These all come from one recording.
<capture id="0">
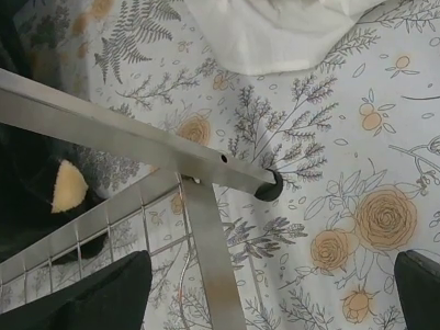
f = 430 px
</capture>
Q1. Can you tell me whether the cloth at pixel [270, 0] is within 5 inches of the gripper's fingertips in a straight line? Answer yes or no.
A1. no

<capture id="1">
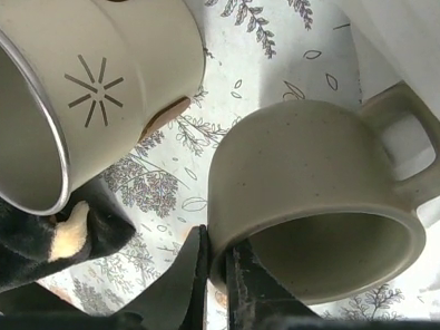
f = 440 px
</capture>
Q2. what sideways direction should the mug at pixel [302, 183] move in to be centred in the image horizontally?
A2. left

